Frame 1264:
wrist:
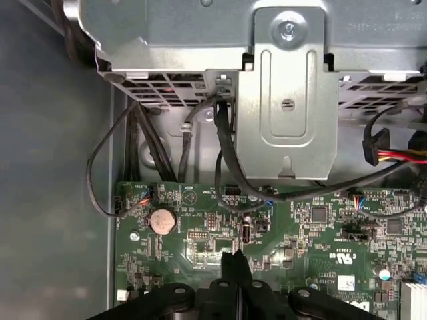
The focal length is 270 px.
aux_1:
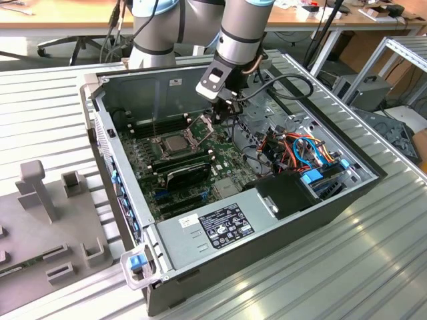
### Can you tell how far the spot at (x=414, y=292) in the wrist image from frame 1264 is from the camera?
I'd say 19.6 cm.

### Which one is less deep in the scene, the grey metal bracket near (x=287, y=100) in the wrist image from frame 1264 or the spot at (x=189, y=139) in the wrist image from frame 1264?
The grey metal bracket near (x=287, y=100) in the wrist image from frame 1264 is nearer the lens.

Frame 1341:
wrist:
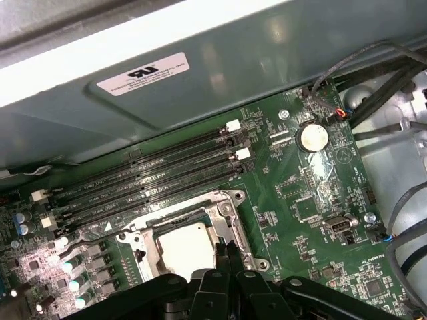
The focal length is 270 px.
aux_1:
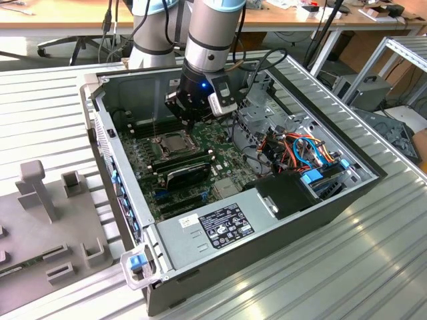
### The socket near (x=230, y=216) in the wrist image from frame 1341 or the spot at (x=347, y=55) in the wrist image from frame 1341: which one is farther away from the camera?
The farther one is the socket near (x=230, y=216) in the wrist image from frame 1341.

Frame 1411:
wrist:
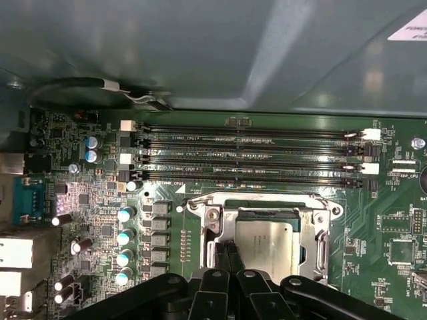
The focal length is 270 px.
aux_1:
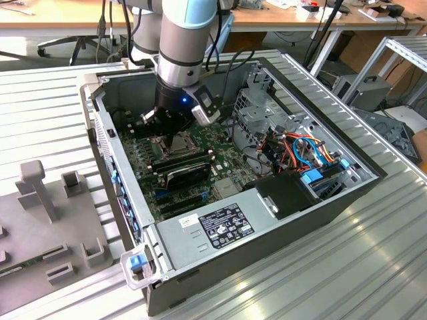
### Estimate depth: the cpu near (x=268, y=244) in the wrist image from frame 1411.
The camera is 17.0 cm from the cpu near (x=268, y=244) in the wrist image from frame 1411.

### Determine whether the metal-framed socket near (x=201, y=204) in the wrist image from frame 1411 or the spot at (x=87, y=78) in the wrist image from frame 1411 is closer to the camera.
Closer: the spot at (x=87, y=78) in the wrist image from frame 1411

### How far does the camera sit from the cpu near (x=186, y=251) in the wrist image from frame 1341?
19.5 cm, roughly.

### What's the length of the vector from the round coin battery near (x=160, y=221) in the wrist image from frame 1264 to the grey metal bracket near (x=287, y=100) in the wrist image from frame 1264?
13.5 cm or so.

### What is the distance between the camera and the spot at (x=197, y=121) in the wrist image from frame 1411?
About 17.8 cm.

